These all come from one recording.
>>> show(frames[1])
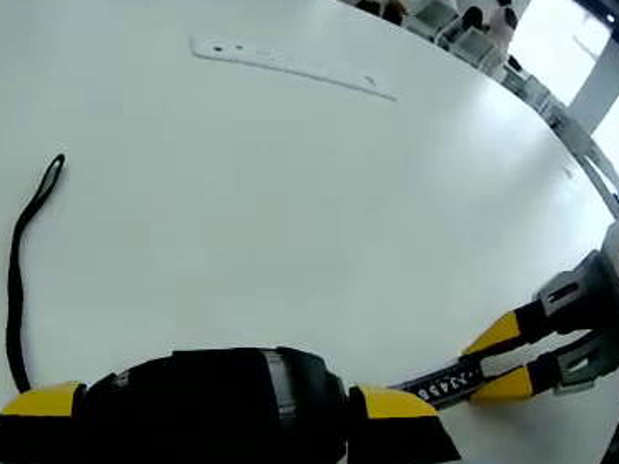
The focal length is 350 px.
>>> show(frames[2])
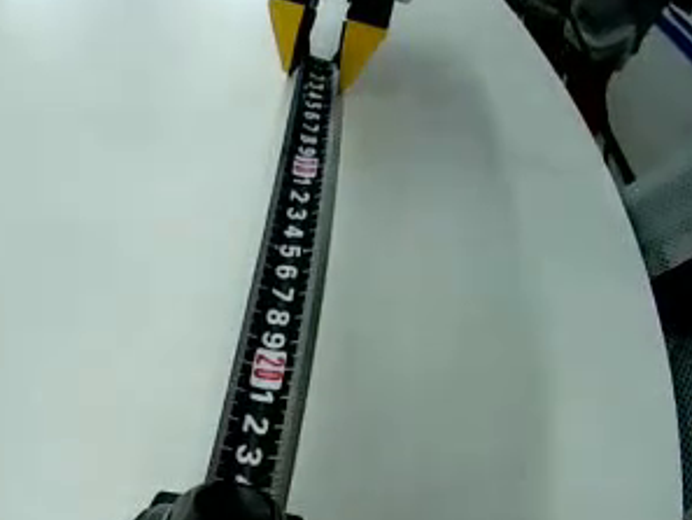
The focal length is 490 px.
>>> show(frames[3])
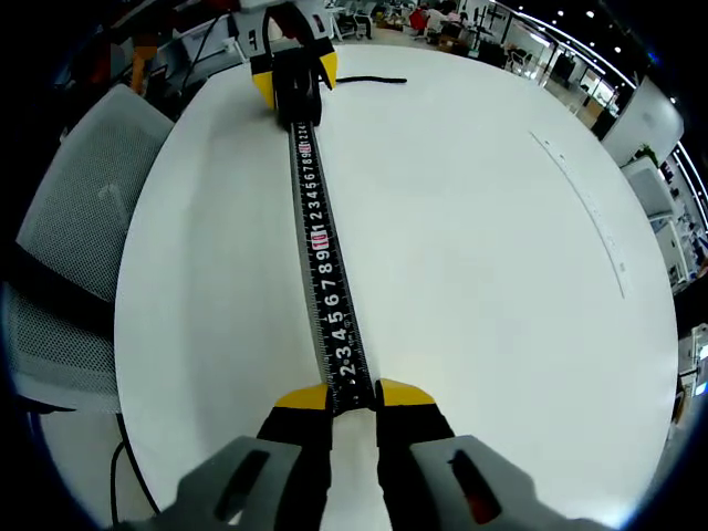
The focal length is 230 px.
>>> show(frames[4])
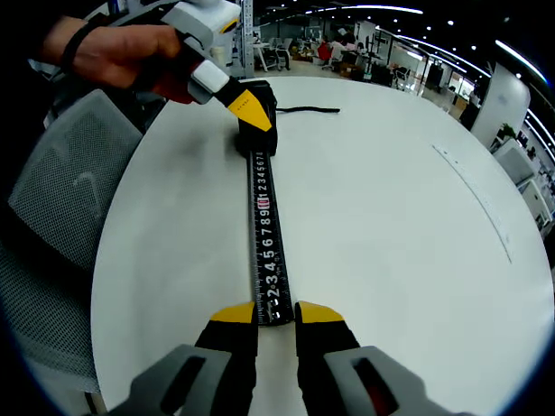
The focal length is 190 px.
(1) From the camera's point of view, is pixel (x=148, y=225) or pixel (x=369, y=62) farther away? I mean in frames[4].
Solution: Pixel (x=369, y=62), by depth.
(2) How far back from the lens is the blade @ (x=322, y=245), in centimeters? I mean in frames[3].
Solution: About 14.7 centimetres from the camera.
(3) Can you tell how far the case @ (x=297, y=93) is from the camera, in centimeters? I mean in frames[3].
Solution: 17.1 centimetres from the camera.
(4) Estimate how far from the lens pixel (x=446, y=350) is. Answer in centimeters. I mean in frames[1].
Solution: Roughly 23.9 centimetres.
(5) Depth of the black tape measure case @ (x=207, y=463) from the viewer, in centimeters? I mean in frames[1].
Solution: It's 7.6 centimetres away.
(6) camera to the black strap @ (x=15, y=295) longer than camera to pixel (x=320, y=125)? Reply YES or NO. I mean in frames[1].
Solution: NO
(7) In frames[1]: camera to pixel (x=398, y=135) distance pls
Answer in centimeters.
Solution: Roughly 41.0 centimetres from the viewpoint.
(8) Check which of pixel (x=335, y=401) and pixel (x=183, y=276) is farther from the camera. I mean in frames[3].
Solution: My answer is pixel (x=183, y=276).
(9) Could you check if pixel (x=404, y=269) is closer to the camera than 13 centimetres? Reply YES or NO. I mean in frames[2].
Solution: NO
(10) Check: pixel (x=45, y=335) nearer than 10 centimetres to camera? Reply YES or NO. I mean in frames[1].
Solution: NO
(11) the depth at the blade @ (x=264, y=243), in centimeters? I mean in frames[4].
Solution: 14.2 centimetres.
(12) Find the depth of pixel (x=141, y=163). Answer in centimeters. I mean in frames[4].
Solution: Looks like 23.3 centimetres.
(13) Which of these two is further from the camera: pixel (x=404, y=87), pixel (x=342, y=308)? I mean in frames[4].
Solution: It would be pixel (x=404, y=87).
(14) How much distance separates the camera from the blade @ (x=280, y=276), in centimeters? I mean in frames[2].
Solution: About 19.1 centimetres from the camera.
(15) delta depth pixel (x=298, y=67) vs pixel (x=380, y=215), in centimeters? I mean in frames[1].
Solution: by 12.0 centimetres
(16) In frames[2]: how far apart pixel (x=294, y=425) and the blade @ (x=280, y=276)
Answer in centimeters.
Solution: It's about 5.9 centimetres.
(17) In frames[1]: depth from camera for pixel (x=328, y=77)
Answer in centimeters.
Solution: Somewhere near 43.3 centimetres.
